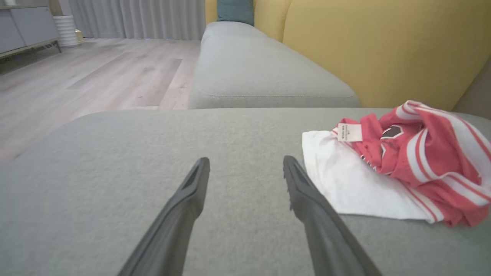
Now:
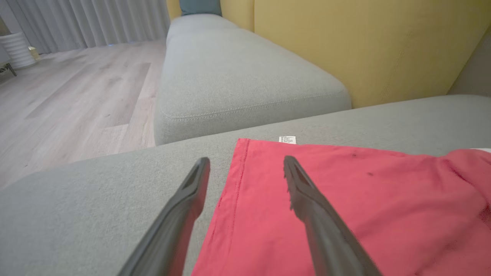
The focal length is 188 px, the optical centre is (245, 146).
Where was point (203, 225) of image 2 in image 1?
[233, 145]
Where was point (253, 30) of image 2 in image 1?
[281, 41]
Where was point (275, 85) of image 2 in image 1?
[294, 82]
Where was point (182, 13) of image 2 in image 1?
[218, 18]
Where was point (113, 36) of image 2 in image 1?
[151, 31]
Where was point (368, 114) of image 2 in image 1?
[368, 109]
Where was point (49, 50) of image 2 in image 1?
[92, 35]
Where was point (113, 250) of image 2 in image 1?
[172, 149]
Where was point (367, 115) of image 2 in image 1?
[367, 110]
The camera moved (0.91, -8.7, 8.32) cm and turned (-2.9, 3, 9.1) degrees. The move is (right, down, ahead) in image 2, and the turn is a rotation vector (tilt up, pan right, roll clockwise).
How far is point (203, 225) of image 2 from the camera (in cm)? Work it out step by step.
In image 1: (233, 145)
Lens distortion: small
Without the rotation = (233, 145) rotated by (2.9, -3, -9.1) degrees = (222, 138)
Disparity in y = 138 − 225 = -87 px
Pixels from centre = 138 − 146 = -8 px
Depth = (focal length × move down − pixels from centre × move ahead) / disparity = (188 × (-8.7) − (-8) × 8.32) / (-87) = (-1635.6 − (-66.56)) / (-87) = -1569.04 / (-87) = 18.0 cm
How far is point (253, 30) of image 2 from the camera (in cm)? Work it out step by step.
In image 1: (281, 41)
Lens distortion: small
Without the rotation = (281, 41) rotated by (2.9, -3, -9.1) degrees = (254, 25)
Disparity in y = 25 − 30 = -5 px, too small to triangulate
Depth ≈ 130.0 cm
